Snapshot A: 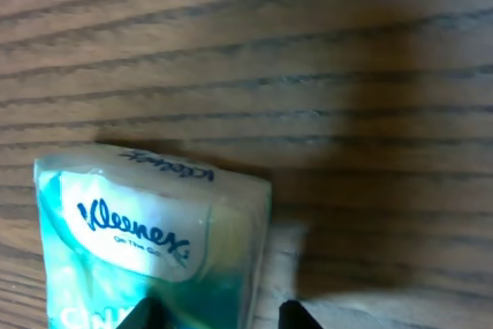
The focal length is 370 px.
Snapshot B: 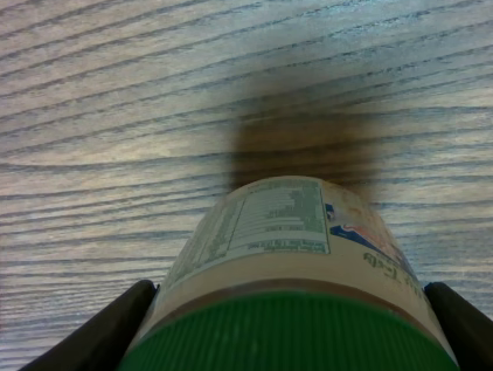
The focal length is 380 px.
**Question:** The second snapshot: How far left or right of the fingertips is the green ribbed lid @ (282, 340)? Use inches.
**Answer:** left: 0.1

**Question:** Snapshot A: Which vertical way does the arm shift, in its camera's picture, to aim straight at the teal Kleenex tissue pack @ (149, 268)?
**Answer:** up

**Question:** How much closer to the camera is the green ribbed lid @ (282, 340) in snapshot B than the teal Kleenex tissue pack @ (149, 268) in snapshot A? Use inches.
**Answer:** 1.1

